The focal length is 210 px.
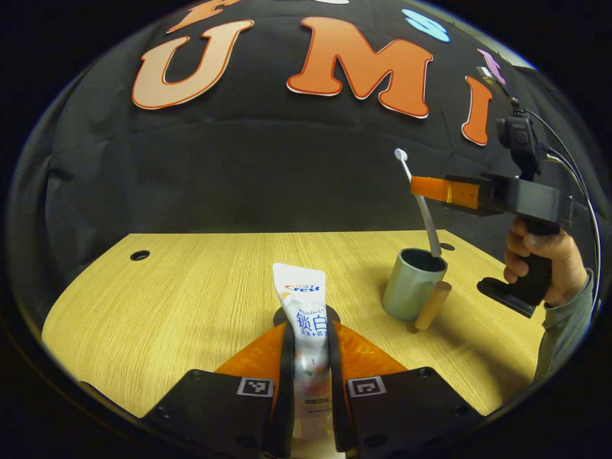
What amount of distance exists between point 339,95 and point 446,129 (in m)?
0.321

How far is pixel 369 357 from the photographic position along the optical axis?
0.083 metres

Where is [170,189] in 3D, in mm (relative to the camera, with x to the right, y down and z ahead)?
(-351, -122, 437)

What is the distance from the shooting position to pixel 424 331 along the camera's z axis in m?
0.224

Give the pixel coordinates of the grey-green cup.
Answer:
(412, 290)

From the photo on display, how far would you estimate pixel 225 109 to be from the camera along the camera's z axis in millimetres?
348

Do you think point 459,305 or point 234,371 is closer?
point 234,371

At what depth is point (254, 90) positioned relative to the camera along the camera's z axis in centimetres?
33.1

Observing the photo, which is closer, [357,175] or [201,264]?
[201,264]

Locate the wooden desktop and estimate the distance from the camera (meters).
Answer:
(181, 299), 0.269 meters

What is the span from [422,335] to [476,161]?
0.636 metres

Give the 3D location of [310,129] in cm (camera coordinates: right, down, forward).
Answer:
(1.0, -25.3, 40.4)

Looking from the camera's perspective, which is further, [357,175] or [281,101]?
[357,175]

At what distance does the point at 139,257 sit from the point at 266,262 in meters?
0.318

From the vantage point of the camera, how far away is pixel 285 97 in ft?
1.151

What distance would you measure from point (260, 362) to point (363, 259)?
38.8cm

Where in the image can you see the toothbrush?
[421, 203]

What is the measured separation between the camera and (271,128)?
0.393 metres

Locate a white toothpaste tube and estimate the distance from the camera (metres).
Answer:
[303, 312], 0.128 metres

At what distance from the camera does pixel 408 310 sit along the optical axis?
241 mm

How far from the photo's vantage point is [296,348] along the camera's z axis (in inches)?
4.10
